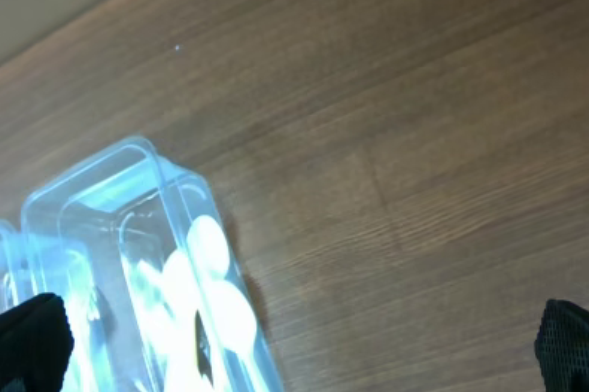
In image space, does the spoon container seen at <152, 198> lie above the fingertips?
yes

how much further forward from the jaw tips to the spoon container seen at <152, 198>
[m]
0.325

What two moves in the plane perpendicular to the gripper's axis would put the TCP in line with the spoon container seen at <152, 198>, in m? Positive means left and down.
[0.146, 0.170]

